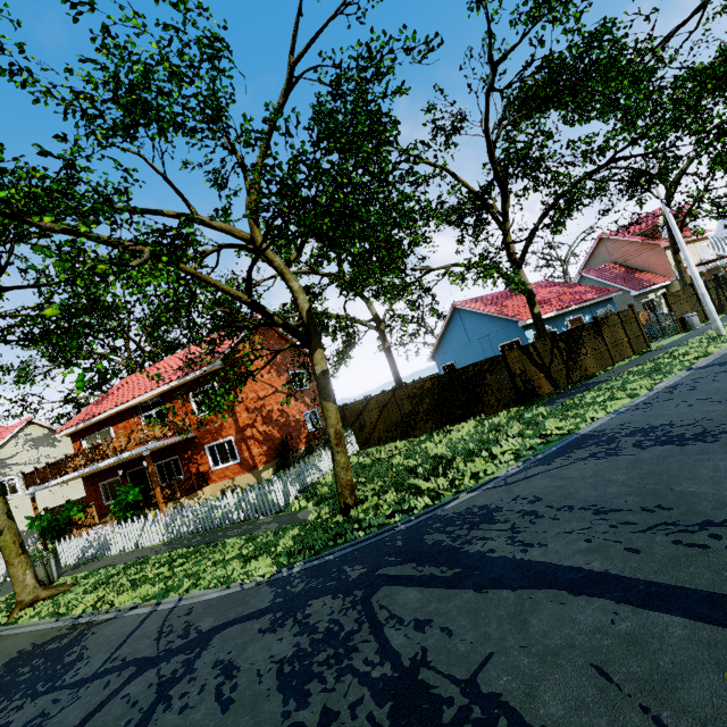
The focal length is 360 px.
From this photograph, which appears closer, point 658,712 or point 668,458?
point 658,712

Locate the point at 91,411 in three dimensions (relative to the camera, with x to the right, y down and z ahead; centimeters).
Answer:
(-1728, 307, 2309)

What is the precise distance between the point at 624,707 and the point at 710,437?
20.0 feet

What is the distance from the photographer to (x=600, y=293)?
2641cm

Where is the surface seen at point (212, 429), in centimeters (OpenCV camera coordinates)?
(-809, 357, 1955)

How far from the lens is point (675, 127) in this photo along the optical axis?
14328 millimetres

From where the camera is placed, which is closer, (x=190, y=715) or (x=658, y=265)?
(x=190, y=715)

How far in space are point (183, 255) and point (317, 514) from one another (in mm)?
7785

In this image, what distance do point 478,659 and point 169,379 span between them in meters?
20.2

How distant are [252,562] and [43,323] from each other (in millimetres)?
11905

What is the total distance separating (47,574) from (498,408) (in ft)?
60.4

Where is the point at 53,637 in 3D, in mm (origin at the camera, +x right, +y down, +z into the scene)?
(-6972, 6179, 8188)

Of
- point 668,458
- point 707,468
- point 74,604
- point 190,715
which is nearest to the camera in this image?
point 190,715

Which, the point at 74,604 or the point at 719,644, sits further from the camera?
the point at 74,604

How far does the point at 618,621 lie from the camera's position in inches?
137

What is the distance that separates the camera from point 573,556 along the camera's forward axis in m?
4.68

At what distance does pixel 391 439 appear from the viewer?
18.0 meters

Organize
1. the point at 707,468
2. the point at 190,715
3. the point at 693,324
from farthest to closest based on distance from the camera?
1. the point at 693,324
2. the point at 707,468
3. the point at 190,715

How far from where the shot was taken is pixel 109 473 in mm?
22422

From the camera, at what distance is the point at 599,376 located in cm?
1669

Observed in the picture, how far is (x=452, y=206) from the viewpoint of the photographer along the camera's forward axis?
68.1 ft

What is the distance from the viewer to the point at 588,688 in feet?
9.67

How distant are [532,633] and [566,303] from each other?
82.3ft
